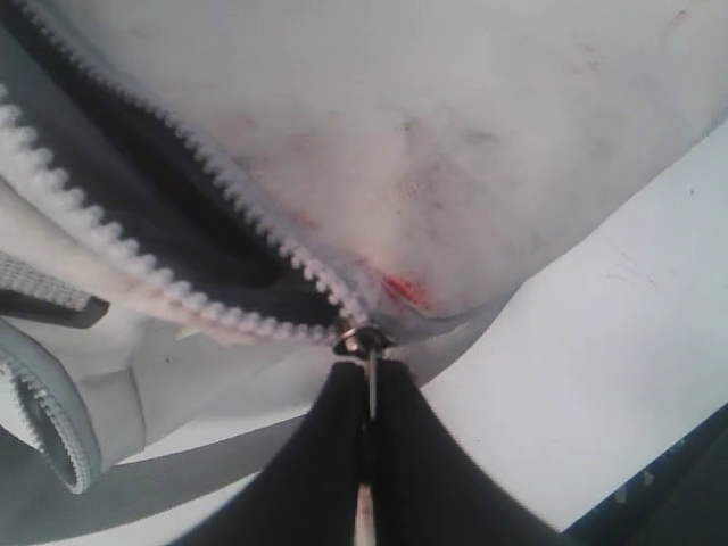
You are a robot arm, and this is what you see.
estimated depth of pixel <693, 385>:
0.451 metres
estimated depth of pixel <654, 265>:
0.423 metres
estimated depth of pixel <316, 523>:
0.063 metres
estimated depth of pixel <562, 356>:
0.389 metres
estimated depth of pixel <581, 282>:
0.393 metres
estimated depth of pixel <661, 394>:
0.436 metres
